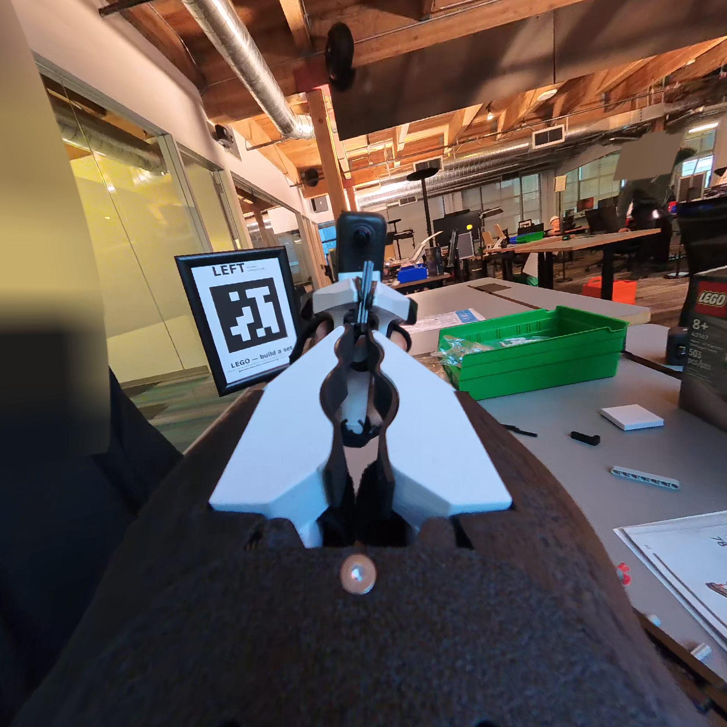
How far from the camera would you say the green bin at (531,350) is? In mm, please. 536
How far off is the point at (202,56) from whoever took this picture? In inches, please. 125.9
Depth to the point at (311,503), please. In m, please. 0.069
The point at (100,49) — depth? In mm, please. 2049
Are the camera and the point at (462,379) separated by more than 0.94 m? No
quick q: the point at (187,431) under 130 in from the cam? Yes
